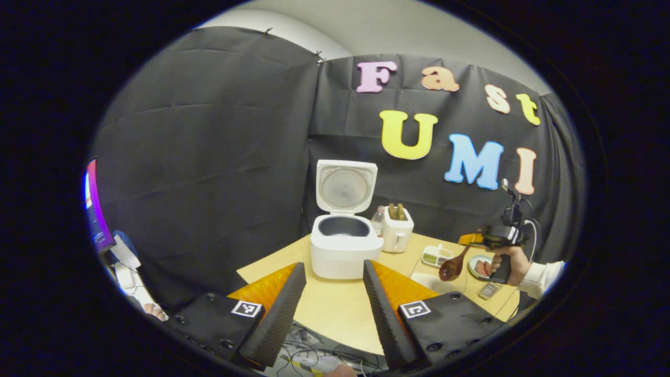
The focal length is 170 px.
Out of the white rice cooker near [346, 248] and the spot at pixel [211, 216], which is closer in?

the white rice cooker near [346, 248]

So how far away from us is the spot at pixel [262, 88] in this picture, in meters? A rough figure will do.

approx. 0.80m

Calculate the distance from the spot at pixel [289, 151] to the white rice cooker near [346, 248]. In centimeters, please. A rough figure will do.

approx. 95cm

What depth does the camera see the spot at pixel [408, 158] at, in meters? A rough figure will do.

approx. 0.98m

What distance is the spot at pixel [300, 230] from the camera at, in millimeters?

approx. 1548mm

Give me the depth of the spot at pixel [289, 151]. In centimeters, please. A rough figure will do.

approx. 118cm

